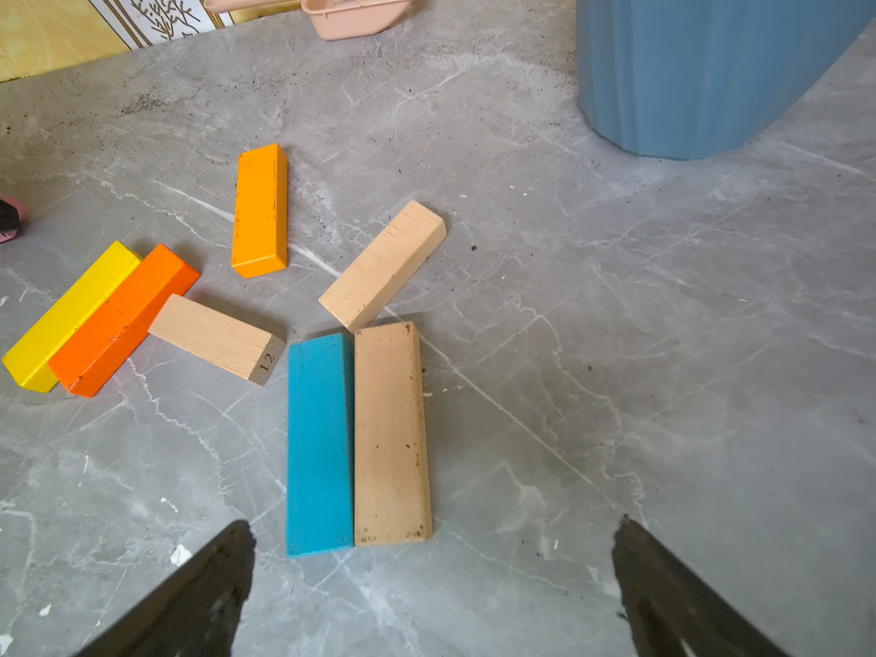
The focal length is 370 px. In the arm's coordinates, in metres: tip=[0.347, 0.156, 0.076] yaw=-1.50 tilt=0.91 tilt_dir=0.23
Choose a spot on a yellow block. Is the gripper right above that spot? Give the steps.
Yellow block: at (28, 357)
Going straight down, the gripper lands at: (457, 531)
Offset right in the picture ≈ -0.251 m
Offset up in the picture ≈ 0.081 m
Picture right, in the arm's axes = (cos(yaw), sin(yaw)) = (cos(-1.50), sin(-1.50)) = (0.071, -0.997)
Picture up, in the arm's axes = (-sin(yaw), cos(yaw)) = (0.997, 0.071)
Move = offset right * picture right + offset up * picture up = -0.251 * (0.071, -0.997) + 0.081 * (0.997, 0.071) = (0.063, 0.256) m
New position = tip + move = (0.347, 0.156) + (0.063, 0.256) = (0.410, 0.412) m
Distance to move = sqrt(0.063^2 + 0.256^2) = 0.264 m
Lined up (within 0.02 m)? 0.264 >= 0.02, so no
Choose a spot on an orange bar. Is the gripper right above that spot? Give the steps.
Orange bar: at (112, 334)
Going straight down, the gripper lands at: (457, 531)
Offset right in the picture ≈ -0.195 m
Offset up in the picture ≈ 0.091 m
Picture right, in the arm's axes = (cos(yaw), sin(yaw)) = (cos(-1.50), sin(-1.50)) = (0.071, -0.997)
Picture up, in the arm's axes = (-sin(yaw), cos(yaw)) = (0.997, 0.071)
Move = offset right * picture right + offset up * picture up = -0.195 * (0.071, -0.997) + 0.091 * (0.997, 0.071) = (0.077, 0.201) m
New position = tip + move = (0.347, 0.156) + (0.077, 0.201) = (0.424, 0.357) m
Distance to move = sqrt(0.077^2 + 0.201^2) = 0.215 m
Lined up (within 0.02 m)? 0.215 >= 0.02, so no
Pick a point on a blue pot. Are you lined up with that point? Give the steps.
Blue pot: at (692, 71)
Going straight down, the gripper lands at: (457, 531)
Offset right in the picture ≈ 0.109 m
Offset up in the picture ≈ 0.163 m
Picture right, in the arm's axes = (cos(yaw), sin(yaw)) = (cos(-1.50), sin(-1.50)) = (0.071, -0.997)
Picture up, in the arm's axes = (-sin(yaw), cos(yaw)) = (0.997, 0.071)
Move = offset right * picture right + offset up * picture up = 0.109 * (0.071, -0.997) + 0.163 * (0.997, 0.071) = (0.170, -0.097) m
New position = tip + move = (0.347, 0.156) + (0.170, -0.097) = (0.517, 0.059) m
Distance to move = sqrt(0.170^2 + (-0.097)^2) = 0.196 m
Lined up (within 0.02 m)? 0.196 >= 0.02, so no
